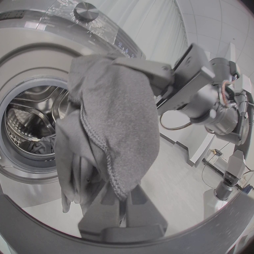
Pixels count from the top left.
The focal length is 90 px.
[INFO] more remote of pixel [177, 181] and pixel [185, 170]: pixel [185, 170]
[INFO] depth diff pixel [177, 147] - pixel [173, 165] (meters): 1.0
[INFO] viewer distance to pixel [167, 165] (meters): 1.2
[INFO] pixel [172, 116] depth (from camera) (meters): 2.3
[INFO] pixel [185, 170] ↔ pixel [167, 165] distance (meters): 0.4
